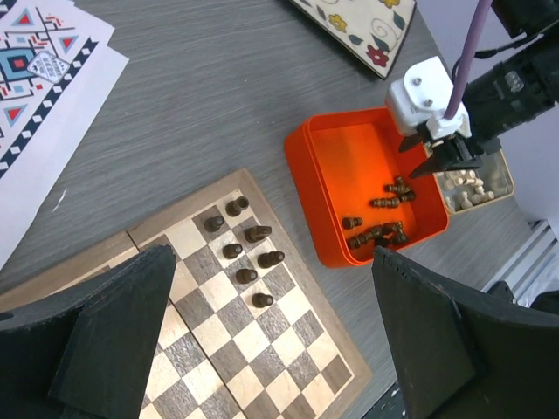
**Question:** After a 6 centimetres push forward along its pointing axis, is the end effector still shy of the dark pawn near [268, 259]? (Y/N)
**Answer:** Y

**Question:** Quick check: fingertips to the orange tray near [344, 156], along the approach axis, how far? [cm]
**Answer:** I'd say 28.4 centimetres.

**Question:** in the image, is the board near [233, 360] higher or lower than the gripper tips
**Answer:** In the image, the board near [233, 360] appears lower than the gripper tips.

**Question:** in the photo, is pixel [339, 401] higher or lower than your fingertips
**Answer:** In the photo, pixel [339, 401] appears lower than the fingertips.

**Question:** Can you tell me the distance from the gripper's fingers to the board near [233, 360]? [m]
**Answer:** 0.227 metres in a straight line.

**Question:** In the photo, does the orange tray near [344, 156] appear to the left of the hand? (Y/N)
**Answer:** N

